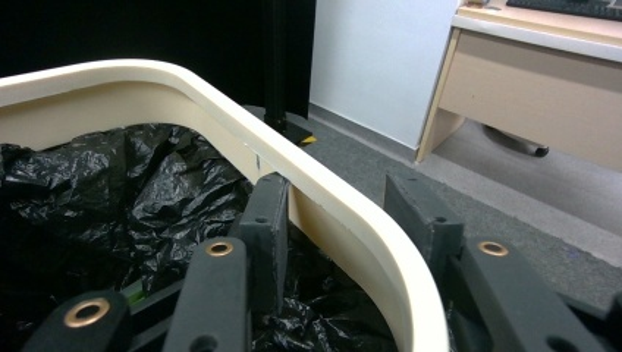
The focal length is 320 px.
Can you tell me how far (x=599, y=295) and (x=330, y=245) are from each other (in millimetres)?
1458

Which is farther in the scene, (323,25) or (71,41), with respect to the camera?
(323,25)

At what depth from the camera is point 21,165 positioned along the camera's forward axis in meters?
0.126

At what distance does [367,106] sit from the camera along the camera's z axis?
5.589ft

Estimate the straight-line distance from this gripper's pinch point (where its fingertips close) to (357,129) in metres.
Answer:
1.737

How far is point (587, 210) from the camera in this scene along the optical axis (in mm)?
1402

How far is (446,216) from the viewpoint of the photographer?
0.075 m

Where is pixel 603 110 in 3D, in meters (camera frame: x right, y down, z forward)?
(0.978, -0.216, 1.054)

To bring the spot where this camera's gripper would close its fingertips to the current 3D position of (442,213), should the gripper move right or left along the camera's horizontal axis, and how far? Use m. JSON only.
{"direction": "right", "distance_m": 0.023}

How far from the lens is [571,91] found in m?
1.091

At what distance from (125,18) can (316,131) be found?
104.7 cm

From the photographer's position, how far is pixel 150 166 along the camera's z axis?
0.139 m

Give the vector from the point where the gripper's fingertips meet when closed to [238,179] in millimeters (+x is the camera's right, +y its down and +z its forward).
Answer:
(-37, -5, 13)

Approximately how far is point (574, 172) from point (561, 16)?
2.755 ft

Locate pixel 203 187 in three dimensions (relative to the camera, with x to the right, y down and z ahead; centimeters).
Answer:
(-4.1, 0.4, 12.3)

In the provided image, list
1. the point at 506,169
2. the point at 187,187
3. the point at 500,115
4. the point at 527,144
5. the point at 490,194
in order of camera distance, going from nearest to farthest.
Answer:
the point at 187,187 < the point at 500,115 < the point at 490,194 < the point at 506,169 < the point at 527,144

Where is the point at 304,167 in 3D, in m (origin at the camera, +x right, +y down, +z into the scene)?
(-0.002, -0.002, 0.091)

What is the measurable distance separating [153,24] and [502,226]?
163.0 centimetres

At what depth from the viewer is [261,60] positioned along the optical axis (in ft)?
5.524

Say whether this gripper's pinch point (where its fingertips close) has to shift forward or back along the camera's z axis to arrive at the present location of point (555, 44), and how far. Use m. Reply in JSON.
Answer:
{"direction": "forward", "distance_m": 0.938}

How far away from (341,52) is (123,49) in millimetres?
993

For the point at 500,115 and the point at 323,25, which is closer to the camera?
the point at 500,115

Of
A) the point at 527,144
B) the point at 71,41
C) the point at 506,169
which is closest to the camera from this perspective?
the point at 71,41

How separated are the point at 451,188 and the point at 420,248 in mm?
1557

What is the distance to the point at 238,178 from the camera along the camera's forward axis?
126 mm

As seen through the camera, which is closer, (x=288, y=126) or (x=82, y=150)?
(x=82, y=150)

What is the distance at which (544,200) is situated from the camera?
1.445m
